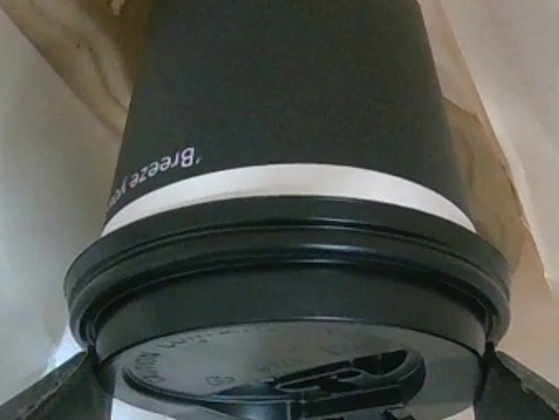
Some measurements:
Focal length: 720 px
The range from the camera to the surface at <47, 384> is 12 centimetres.
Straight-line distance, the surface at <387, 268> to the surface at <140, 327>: 5 centimetres.
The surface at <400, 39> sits 17 centimetres from the camera.
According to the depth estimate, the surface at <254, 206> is 13 centimetres from the camera.
